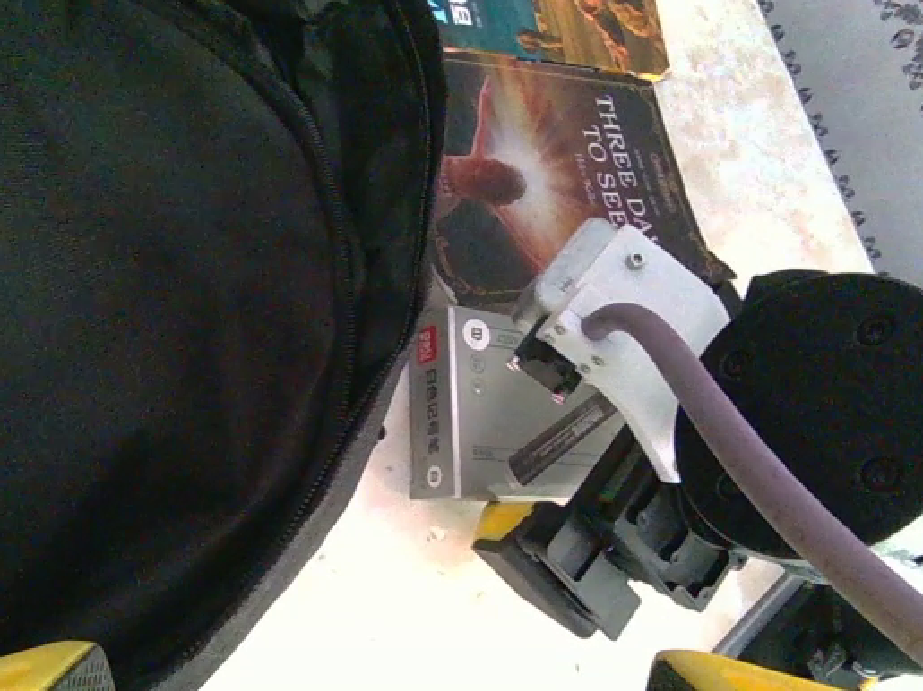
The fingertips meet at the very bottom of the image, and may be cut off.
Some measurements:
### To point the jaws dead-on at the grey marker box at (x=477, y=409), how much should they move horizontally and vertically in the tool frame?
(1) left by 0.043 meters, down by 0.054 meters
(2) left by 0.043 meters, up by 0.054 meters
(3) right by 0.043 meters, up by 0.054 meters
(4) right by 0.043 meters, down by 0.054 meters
4

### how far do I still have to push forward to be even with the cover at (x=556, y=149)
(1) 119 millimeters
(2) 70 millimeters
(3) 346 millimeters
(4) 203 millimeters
3

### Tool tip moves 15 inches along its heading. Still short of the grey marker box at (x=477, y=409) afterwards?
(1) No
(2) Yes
1

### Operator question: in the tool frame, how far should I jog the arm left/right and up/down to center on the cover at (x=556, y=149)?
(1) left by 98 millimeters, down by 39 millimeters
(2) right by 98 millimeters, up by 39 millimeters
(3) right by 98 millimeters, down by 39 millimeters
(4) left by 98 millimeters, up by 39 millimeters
2

